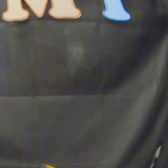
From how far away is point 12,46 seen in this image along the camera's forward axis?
692 millimetres

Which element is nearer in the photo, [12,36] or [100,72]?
[12,36]

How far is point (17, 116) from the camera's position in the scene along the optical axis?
0.702m

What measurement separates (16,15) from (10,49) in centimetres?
17.6

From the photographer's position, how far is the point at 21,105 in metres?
0.711

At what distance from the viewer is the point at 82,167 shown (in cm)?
77.5

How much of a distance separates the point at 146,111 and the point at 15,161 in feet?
2.331

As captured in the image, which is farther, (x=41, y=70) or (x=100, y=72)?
(x=100, y=72)

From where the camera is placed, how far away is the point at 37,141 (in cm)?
72.5

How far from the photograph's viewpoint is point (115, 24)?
2.672ft

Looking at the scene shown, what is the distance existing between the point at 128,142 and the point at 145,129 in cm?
12.6

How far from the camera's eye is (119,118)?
0.847 metres

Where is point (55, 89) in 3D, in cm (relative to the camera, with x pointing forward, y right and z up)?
(75.6, -12.2, -2.8)

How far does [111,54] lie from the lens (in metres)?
0.821

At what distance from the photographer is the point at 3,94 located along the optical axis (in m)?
0.688

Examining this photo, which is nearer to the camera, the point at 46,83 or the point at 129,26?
the point at 46,83

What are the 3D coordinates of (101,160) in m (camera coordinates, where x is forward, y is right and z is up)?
(0.803, 0.117, -0.412)

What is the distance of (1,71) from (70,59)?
306mm

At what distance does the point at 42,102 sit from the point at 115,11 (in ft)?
1.999

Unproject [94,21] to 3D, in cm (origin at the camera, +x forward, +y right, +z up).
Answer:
(77.8, 7.2, 32.2)

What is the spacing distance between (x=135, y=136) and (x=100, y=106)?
0.271 metres
